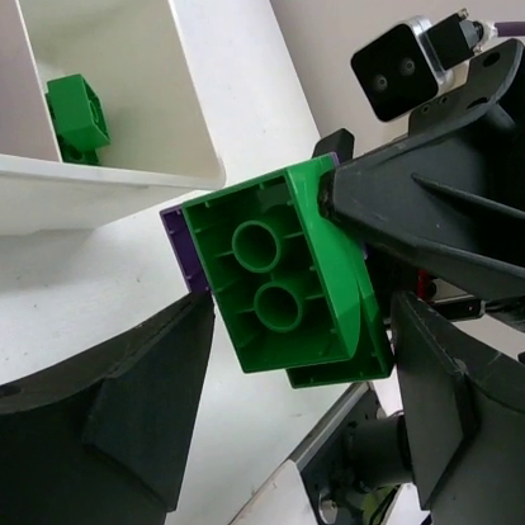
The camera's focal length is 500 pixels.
Prompt: If a detector's box for the green brick at 280,265 landed squarely on the green lego at 75,107, is the box displaced to the left or right of where it belongs?
Response: left

Prompt: Sorting items by how far they are from the camera, farthest first, does the green lego at 75,107 come after the green brick at 280,265?
Response: no

Prompt: Does the green lego at 75,107 come before or after the image centre in a left-to-right scan?
Response: before

Prompt: Using a camera frame where z increases straight out from the lens, is the z value of the green lego at 75,107 smaller than that of the green brick at 280,265?
Response: no

